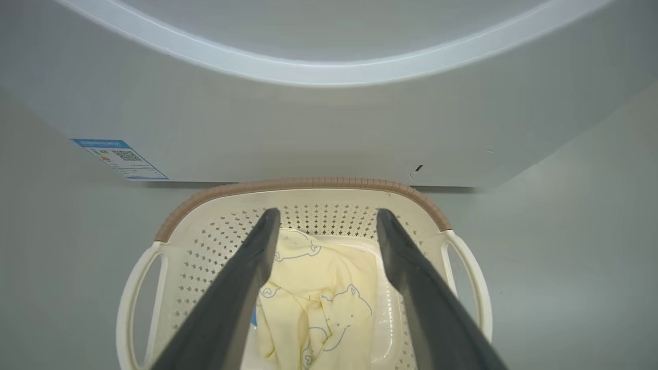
| closer to viewer the surface at (x=147, y=133) vs the clothes at (x=324, y=287) | The surface at (x=147, y=133) |
| closer to viewer the blue label sticker at (x=121, y=158) vs the surface at (x=589, y=99) | The surface at (x=589, y=99) |
| closer to viewer the surface at (x=146, y=126) vs the surface at (x=411, y=24) | The surface at (x=411, y=24) |
| closer to viewer the surface at (x=159, y=142) vs the surface at (x=469, y=46) | The surface at (x=469, y=46) |
| the surface at (x=248, y=149) depth from viewpoint | 299 millimeters |
| the clothes at (x=324, y=287) to the blue label sticker at (x=121, y=158) dist | 306 millimeters |
